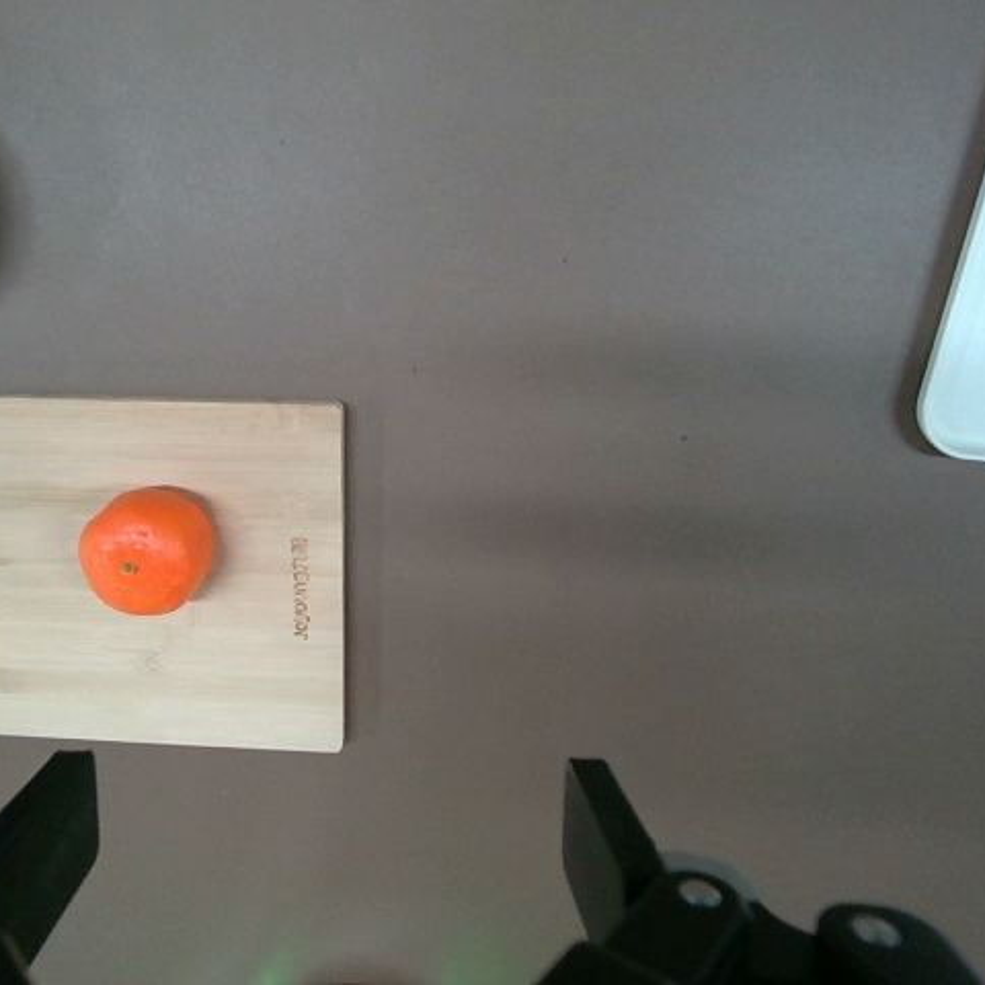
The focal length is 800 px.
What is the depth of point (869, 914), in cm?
9.7
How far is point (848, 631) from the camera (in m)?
0.510
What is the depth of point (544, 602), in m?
0.515
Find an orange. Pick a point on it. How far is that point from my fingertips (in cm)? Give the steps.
Where the fingertips would meet: pixel (332, 802), depth ≈ 16.4 cm
Orange: pixel (146, 550), depth ≈ 44.6 cm
Forward = object depth − fingertip depth = 44.6 − 16.4 = 28.2 cm
Right of the fingertips ≈ -12.2 cm
Down from the fingertips ≈ -3.4 cm
Distance = √(forward² + right² + down²) = √(28.2² + (-12.2)² + (-3.4)²) = 30.9 cm
